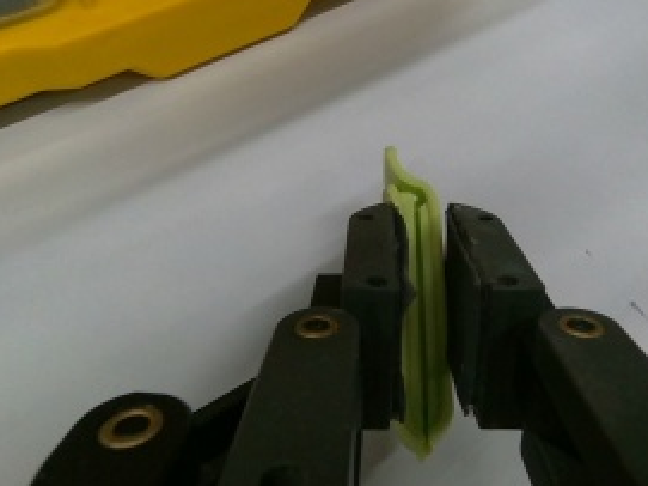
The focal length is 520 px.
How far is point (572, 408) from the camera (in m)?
0.06
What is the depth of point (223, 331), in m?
0.12
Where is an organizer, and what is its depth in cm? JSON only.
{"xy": [5, 29], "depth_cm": 13.5}
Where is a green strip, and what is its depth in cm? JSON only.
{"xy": [410, 192], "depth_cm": 9.9}
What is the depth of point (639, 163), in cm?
15.9
